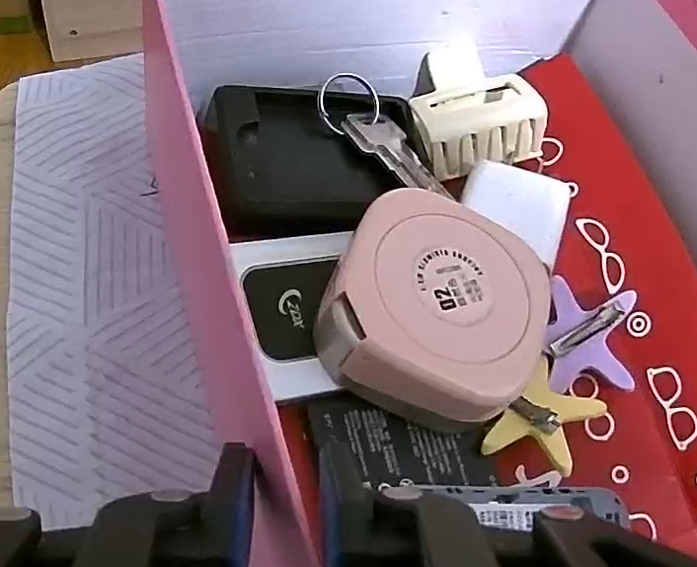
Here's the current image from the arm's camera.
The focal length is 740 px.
Q: camera distance: point [643, 308] less than point [440, 522]? Format: JSON
A: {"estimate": false}
Q: how far away is point [229, 349] from the camera in this shot
Answer in m. Format: JSON
A: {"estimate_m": 0.162}
Q: Check if point [304, 305] is closer to camera than point [177, 523]. Format: JSON
A: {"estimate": false}
Q: How far away from the viewer does point [125, 160] sit (m)? Format: JSON
A: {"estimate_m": 0.283}
Q: Estimate how far from the lens point [284, 140] is. Answer in m. Format: JSON
A: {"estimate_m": 0.275}
Q: Please compute the straight-line distance between point [125, 160] and point [177, 523]. Answer in m. Format: JSON
A: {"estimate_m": 0.216}
